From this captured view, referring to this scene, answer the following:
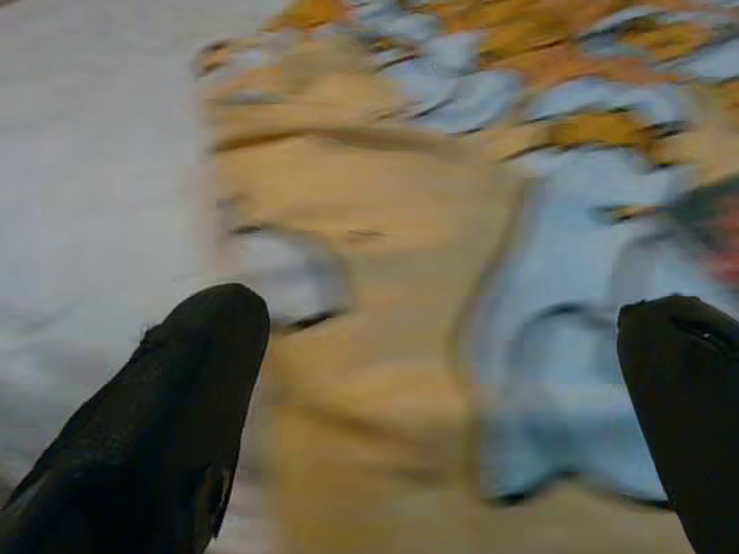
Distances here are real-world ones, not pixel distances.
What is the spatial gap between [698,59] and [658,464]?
585 mm

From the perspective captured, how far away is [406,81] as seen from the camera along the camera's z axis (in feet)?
1.907

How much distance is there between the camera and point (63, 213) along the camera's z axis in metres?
0.514

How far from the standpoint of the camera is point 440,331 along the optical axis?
0.915 ft

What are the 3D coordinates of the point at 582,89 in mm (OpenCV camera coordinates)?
(199, -175, 519)

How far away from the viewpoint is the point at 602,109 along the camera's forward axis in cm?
48.3

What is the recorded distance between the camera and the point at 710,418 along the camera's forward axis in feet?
0.238

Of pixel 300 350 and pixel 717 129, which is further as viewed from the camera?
pixel 717 129

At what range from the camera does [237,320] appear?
9.0cm

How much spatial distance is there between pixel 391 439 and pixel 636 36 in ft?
1.869

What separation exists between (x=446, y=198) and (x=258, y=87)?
20.3 centimetres

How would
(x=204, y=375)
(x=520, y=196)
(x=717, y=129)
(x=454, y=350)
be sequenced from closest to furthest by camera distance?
(x=204, y=375) → (x=454, y=350) → (x=520, y=196) → (x=717, y=129)

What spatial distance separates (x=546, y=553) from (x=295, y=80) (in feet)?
1.267

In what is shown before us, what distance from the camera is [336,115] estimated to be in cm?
44.0

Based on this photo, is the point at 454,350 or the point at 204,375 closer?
the point at 204,375

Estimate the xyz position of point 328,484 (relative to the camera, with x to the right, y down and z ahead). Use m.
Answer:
(-0.019, 0.094, 0.256)

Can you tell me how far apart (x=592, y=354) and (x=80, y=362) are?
32.5 centimetres

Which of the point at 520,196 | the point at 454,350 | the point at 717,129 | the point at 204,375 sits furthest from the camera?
the point at 717,129

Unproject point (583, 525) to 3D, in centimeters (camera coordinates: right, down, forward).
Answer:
(9.0, 10.5, 23.3)

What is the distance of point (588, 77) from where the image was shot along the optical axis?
537 millimetres

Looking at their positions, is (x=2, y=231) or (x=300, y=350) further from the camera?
(x=2, y=231)

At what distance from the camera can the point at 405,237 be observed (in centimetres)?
31.7
